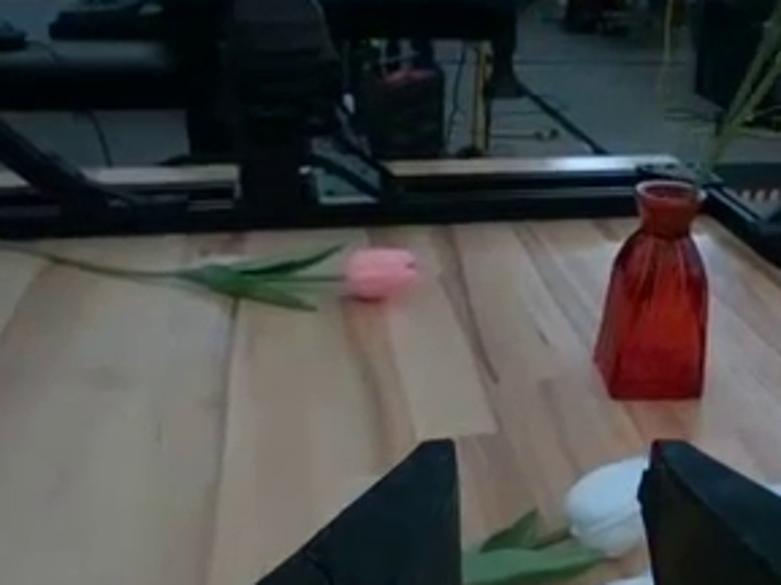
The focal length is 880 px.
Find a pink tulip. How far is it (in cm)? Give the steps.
Location: (381, 269)
Endpoints: (345, 273), (418, 273)
Apparent span = 418 - 345 = 73 px
Actual span ≈ 4.9 cm
Depth = focal length · actual span / apparent span = 880 · 4.9 / 73 = 59.1 cm
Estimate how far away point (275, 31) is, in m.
0.624
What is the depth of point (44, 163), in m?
0.642
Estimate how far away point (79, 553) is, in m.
0.355
